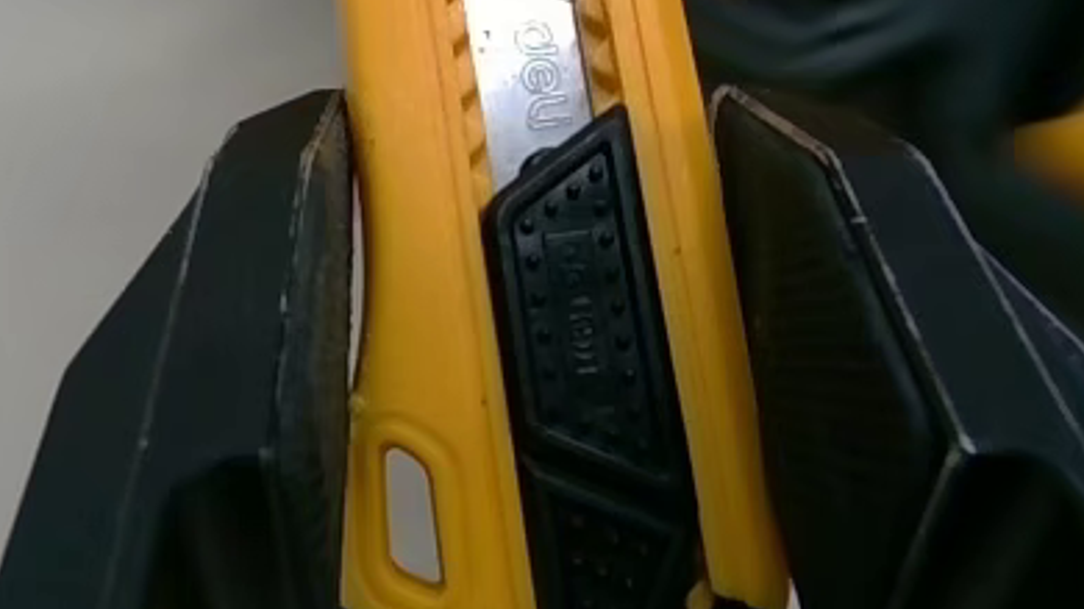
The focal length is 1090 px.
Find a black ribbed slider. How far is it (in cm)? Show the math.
Position in the image: (571, 287)
Opposite edges: (512, 405), (671, 381)
Size in pixels = sqrt((671 - 512)^2 + (405 - 381)^2) = 161 px
True size ≈ 1.3 cm
Distance from the camera = focal length * true size / size in pixels = 1090 * 1.3 / 161 = 8.8 cm
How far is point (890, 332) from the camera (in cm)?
6.4
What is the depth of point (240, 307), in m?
0.067
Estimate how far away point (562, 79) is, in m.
0.103
